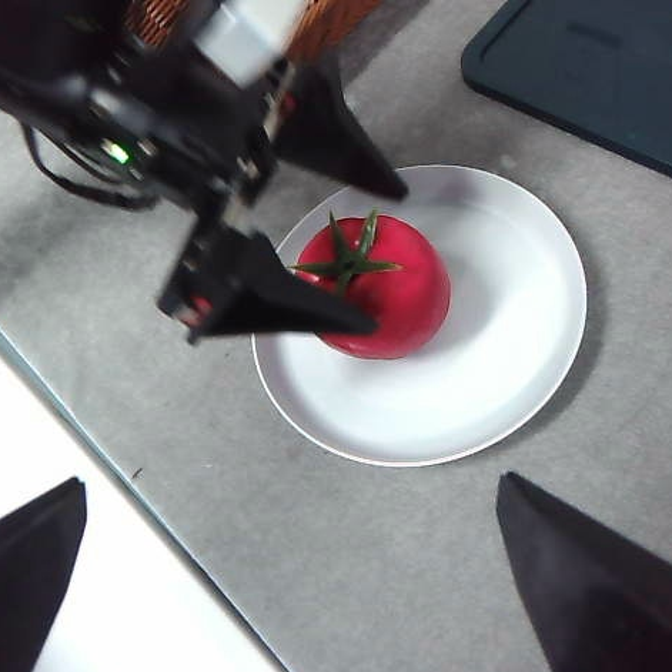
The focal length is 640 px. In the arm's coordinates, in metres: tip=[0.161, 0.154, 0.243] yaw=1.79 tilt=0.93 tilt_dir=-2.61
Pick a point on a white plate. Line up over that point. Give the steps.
White plate: at (438, 405)
Going straight down, the gripper lands at: (468, 615)
Gap right in the picture: about -0.001 m
Gap up in the picture: about 0.104 m
Picture right, in the arm's axes = (cos(yaw), sin(yaw)) = (cos(1.79), sin(1.79)) = (-0.217, 0.976)
Picture up, in the arm's axes = (-sin(yaw), cos(yaw)) = (-0.976, -0.217)
Move = gap right * picture right + gap up * picture up = -0.001 * (-0.217, 0.976) + 0.104 * (-0.976, -0.217) = (-0.101, -0.024) m
Goal = tip + move = (0.161, 0.154) + (-0.101, -0.024) = (0.060, 0.130) m
Distance to move = sqrt((-0.101)^2 + (-0.024)^2) = 0.104 m
Lined up before the move (within 0.02 m)? 0.104 >= 0.02, so no
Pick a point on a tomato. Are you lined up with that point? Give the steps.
Tomato: at (377, 263)
Going straight down, the gripper lands at: (468, 615)
Gap right in the picture: about -0.016 m
Gap up in the picture: about 0.160 m
Picture right, in the arm's axes = (cos(yaw), sin(yaw)) = (cos(1.79), sin(1.79)) = (-0.217, 0.976)
Picture up, in the arm's axes = (-sin(yaw), cos(yaw)) = (-0.976, -0.217)
Move = gap right * picture right + gap up * picture up = -0.016 * (-0.217, 0.976) + 0.160 * (-0.976, -0.217) = (-0.153, -0.050) m
Goal = tip + move = (0.161, 0.154) + (-0.153, -0.050) = (0.008, 0.104) m
Distance to move = sqrt((-0.153)^2 + (-0.050)^2) = 0.161 m
Lined up (within 0.02 m)? 0.161 >= 0.02, so no
